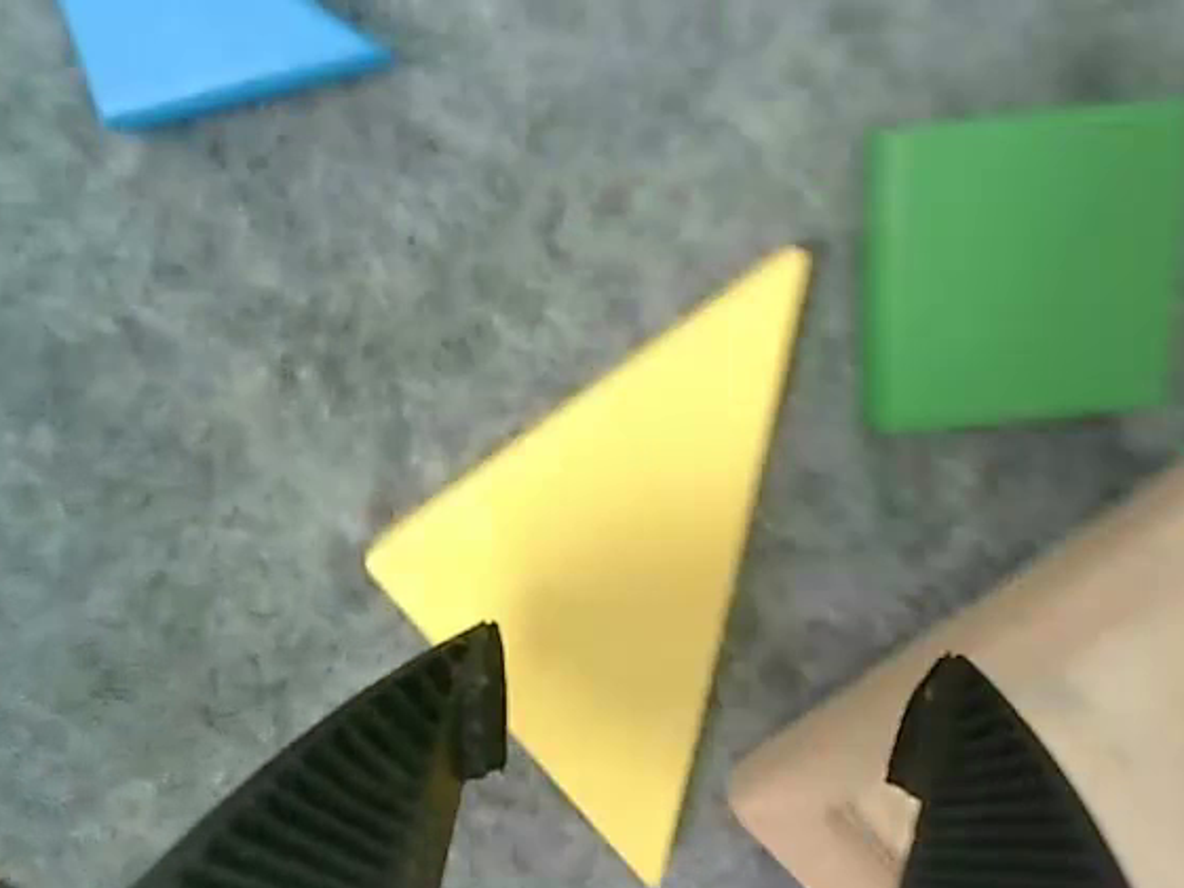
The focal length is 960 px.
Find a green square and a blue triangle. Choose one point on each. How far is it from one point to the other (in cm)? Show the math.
Green square: at (1024, 262), depth ≈ 12.4 cm
Blue triangle: at (212, 51), depth ≈ 11.7 cm
Gap across the image ≈ 10.5 cm
Depth gap = 12.4 − 11.7 = 0.7 cm
Total distance = √(gap across the image² + depth gap²) = √(10.5² + 0.7²) = 10.5 cm
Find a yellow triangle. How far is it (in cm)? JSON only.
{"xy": [602, 549], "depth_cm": 14.7}
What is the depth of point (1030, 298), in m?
0.126
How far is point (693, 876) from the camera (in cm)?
17.2
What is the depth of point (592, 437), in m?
0.141
